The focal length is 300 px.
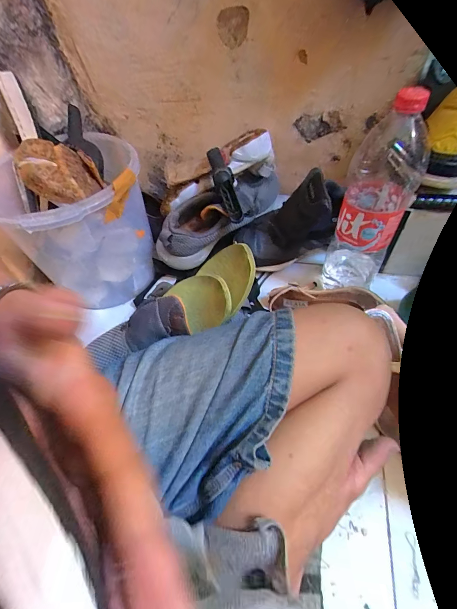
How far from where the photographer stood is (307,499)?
0.862ft

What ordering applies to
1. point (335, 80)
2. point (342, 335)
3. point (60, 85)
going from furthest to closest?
point (60, 85) > point (335, 80) > point (342, 335)

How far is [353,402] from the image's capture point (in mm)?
290

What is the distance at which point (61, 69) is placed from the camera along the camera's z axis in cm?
54.9

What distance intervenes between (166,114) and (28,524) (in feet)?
2.214

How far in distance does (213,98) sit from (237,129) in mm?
70

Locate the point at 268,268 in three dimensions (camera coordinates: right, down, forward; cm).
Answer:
(7.8, -6.9, 57.8)

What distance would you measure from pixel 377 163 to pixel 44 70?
59.2 cm

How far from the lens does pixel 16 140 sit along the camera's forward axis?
0.503 meters

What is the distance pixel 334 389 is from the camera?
28.8 centimetres

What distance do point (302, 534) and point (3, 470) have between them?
27.2 centimetres

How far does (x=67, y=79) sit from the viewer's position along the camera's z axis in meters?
0.563

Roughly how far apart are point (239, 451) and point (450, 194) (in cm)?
48.3

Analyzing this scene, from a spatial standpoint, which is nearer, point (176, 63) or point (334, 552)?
point (334, 552)

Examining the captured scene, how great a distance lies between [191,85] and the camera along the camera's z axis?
1.787 feet

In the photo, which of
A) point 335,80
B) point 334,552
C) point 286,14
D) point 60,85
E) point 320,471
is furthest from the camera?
point 60,85

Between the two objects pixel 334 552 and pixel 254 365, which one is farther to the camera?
pixel 334 552

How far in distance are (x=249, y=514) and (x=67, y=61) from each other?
29.78 inches

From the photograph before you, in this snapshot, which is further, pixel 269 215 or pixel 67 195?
pixel 269 215

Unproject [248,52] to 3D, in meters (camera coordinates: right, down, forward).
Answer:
(0.033, -0.409, 0.484)

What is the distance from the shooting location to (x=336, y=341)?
29.3 centimetres

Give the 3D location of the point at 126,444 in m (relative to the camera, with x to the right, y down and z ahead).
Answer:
(-0.040, 0.055, 0.118)

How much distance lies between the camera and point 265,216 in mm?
567
